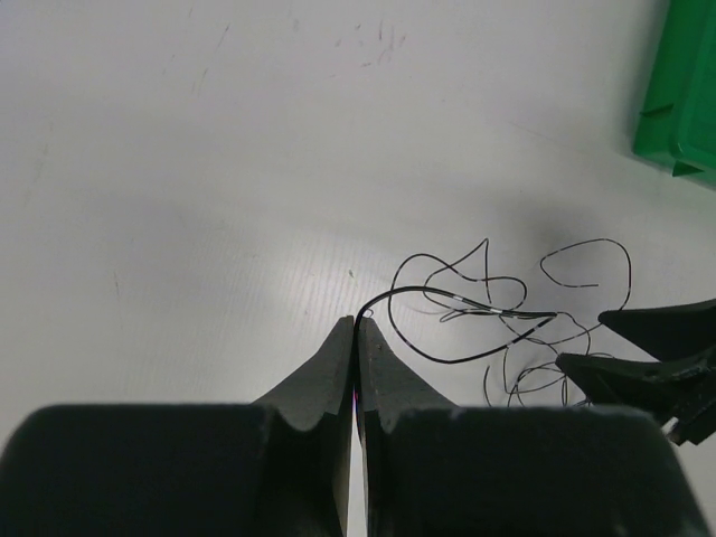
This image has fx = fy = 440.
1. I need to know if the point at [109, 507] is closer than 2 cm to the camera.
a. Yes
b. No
b
